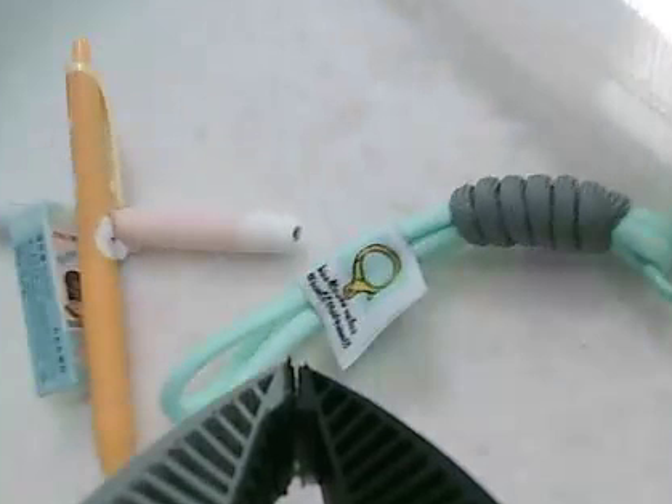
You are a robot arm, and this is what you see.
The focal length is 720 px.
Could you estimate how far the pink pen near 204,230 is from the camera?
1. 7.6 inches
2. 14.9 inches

1

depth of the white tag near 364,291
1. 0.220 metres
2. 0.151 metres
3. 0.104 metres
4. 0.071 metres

2

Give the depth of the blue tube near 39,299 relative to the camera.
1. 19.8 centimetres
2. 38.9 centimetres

1

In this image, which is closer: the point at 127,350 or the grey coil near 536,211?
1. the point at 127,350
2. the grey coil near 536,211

2

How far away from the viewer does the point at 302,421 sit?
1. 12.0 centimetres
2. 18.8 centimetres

1

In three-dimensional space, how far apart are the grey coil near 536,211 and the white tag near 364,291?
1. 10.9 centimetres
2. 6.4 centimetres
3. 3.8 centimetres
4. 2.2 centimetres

3

